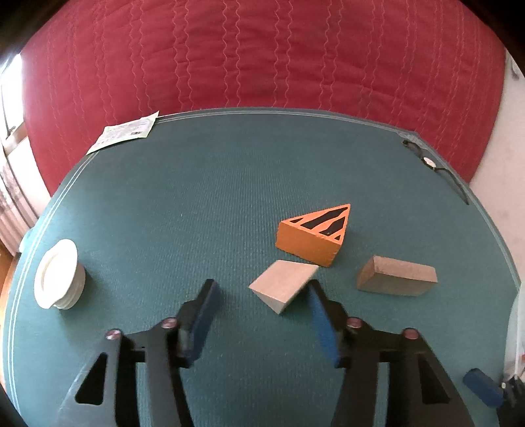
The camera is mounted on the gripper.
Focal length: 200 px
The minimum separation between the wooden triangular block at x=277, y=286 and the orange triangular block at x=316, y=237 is 1.1 centimetres.
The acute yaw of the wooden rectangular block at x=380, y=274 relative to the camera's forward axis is 80°.
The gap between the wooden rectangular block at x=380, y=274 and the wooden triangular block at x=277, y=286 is 3.2 centimetres.
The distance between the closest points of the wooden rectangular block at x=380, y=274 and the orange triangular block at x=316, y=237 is 2.0 centimetres.
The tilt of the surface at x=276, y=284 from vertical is 60°.
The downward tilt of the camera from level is 47°.
